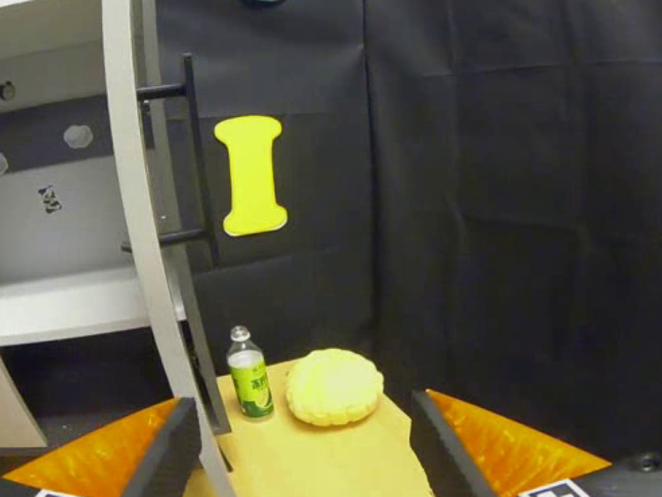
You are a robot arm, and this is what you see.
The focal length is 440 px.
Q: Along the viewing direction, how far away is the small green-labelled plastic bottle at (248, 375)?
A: 67.3 centimetres
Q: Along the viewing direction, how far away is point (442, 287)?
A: 113.2 centimetres
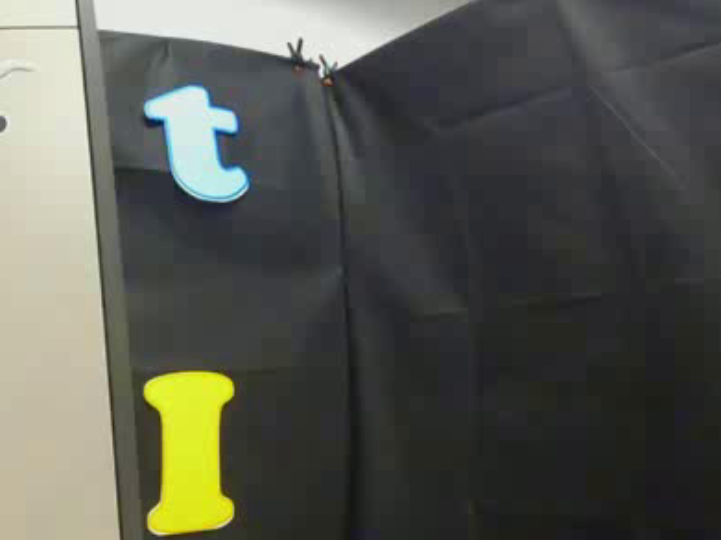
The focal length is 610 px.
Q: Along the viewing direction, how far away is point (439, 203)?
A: 106.2 centimetres
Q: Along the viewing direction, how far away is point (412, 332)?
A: 107.1 centimetres
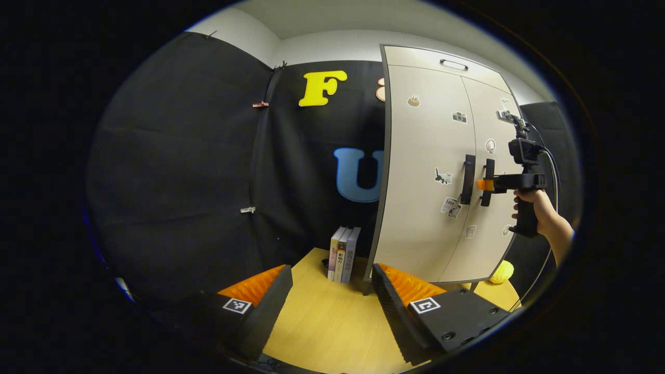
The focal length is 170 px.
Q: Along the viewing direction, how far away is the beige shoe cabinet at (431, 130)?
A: 36.8 centimetres
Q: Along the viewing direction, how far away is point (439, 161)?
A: 37.3 centimetres
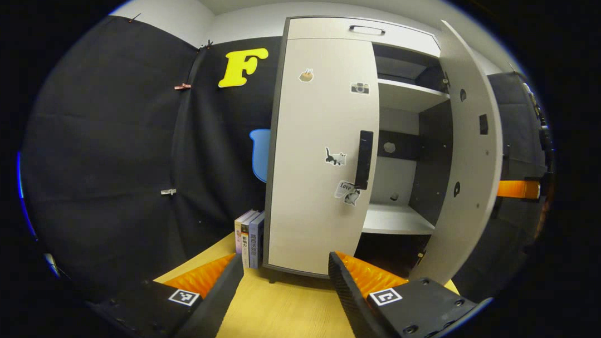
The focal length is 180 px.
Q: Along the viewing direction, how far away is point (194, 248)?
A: 96.9 centimetres
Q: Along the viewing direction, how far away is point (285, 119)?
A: 43.4 centimetres
